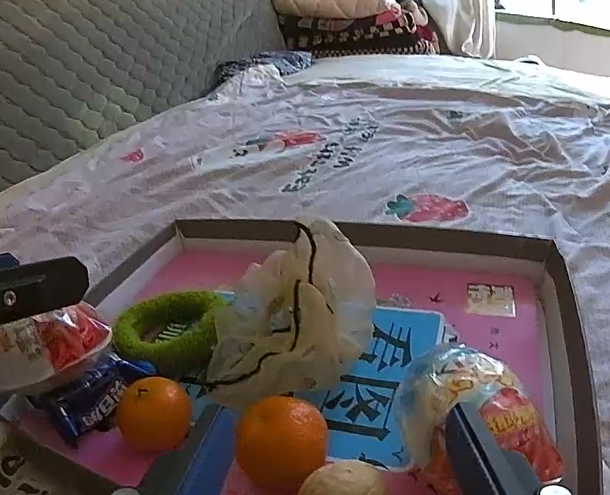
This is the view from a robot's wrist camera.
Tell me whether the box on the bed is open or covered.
The box is open at the top.
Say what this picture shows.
It shows a shallow box of fruit, wrapped snacks and other small items on a bed, seen from a gripper's camera.
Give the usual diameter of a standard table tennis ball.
A standard table tennis ball is 40 mm in diameter.
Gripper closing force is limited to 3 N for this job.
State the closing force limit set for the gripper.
The closing force limit is 3 N.
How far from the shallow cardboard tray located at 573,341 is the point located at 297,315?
0.138 metres
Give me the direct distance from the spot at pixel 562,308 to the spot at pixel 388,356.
0.105 metres
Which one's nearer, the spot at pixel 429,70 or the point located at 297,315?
The point located at 297,315
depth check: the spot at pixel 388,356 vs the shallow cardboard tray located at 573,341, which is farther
The spot at pixel 388,356
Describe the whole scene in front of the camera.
A shallow box with a pink bottom sits on a bed covered by a light sheet with strawberry prints. Inside it are two orange fruits, a fuzzy green ring, a crumpled translucent bag with dark lines, a blue card with Chinese characters and several wrapped snacks. Gripper fingers show at the bottom of the view, and a quilted grey headboard and folded bedding are in the background.
